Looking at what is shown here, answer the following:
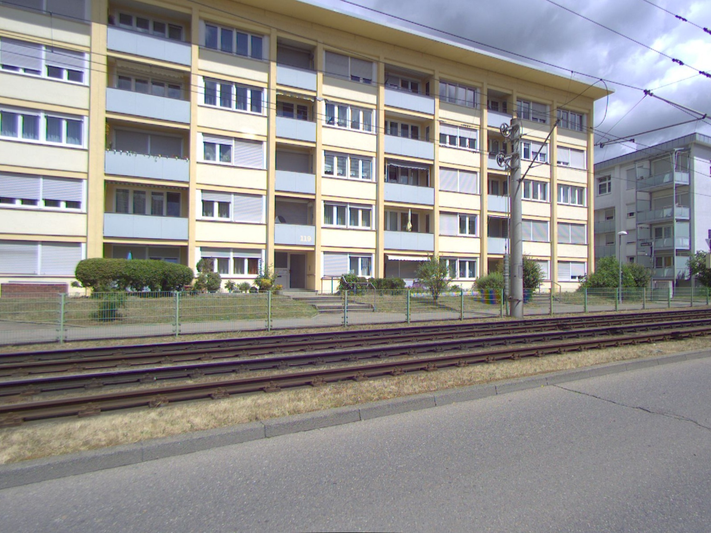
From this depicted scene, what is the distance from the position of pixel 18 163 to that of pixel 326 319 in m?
14.4

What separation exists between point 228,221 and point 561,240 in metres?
23.1

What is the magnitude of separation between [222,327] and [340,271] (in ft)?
31.4

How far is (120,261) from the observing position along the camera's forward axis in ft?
56.0

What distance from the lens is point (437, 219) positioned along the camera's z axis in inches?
1053

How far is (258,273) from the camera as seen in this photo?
20231 millimetres

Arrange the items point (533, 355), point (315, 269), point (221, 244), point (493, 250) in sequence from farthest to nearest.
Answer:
point (493, 250) → point (315, 269) → point (221, 244) → point (533, 355)

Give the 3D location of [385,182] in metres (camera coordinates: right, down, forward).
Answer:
(1.69, -4.60, 24.85)

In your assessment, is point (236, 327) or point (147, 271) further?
point (147, 271)

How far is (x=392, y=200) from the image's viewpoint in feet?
82.3

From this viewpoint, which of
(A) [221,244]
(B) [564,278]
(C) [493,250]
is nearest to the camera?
(A) [221,244]

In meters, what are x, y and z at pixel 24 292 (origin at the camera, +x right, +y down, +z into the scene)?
(-13.01, 0.97, 17.06)

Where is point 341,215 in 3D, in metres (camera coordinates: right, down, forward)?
(-0.81, -2.76, 24.41)

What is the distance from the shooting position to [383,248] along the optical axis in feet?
81.2

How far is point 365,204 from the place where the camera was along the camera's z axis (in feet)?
80.8

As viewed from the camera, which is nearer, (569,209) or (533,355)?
(533,355)

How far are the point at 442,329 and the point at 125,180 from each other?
50.7 feet

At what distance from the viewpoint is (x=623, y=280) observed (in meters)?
27.3

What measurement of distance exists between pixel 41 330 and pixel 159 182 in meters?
11.1

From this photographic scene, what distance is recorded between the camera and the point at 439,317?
623 inches

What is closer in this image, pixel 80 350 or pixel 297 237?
pixel 80 350

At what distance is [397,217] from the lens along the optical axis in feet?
86.9

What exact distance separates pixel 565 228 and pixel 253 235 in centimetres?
2244
